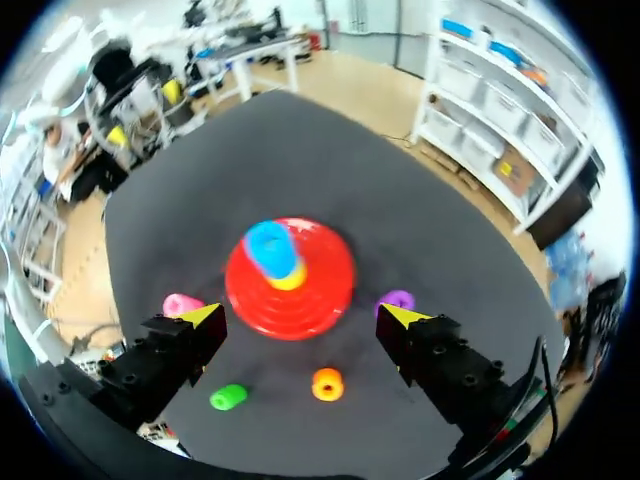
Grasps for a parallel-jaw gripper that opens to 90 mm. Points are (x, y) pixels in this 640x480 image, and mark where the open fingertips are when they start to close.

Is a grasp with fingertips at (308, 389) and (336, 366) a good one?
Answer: Yes

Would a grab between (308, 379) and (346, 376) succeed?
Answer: Yes

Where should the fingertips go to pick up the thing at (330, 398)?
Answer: [[305, 383], [349, 380]]

